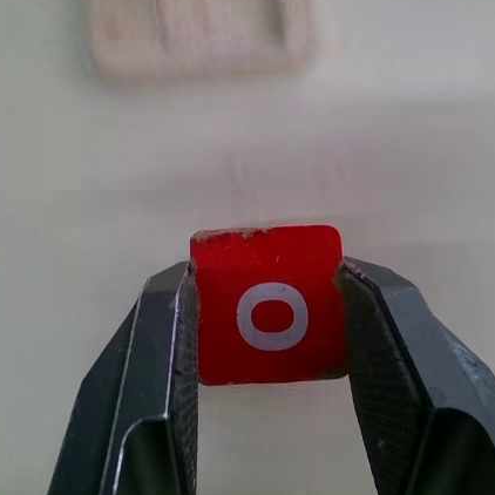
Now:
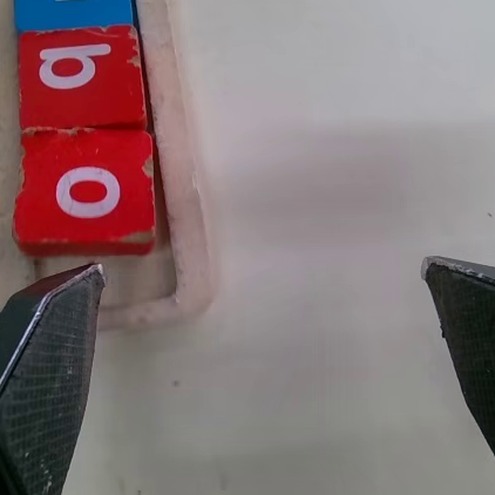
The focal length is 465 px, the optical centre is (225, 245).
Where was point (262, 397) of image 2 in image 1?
[334, 101]
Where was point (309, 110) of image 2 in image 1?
out of view
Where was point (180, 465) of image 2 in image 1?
[266, 148]
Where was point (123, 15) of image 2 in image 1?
out of view
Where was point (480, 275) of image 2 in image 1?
on the gripper
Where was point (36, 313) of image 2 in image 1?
on the gripper
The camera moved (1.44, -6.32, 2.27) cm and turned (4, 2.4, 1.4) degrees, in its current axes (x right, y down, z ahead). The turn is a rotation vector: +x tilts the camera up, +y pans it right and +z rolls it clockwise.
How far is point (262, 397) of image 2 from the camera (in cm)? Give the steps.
In image 1: (334, 101)
Lens distortion: small
Corrected for the turn = (334, 101) rotated by (-4, -2.4, -1.4) degrees = (309, 135)
Shift in y = 135 − 397 = -262 px
Pixels from centre = 135 − 245 = -110 px
Depth = (focal length × move down − pixels from centre × move ahead) ÷ shift = (465 × (-6.32) − (-110) × 2.27) ÷ (-262) = (-2938.8 − (-249.7)) ÷ (-262) = -2689.1 ÷ (-262) = 10.3 cm
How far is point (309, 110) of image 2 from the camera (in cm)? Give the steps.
In image 1: out of view, so can't triangulate
Depth ≈ 12.4 cm
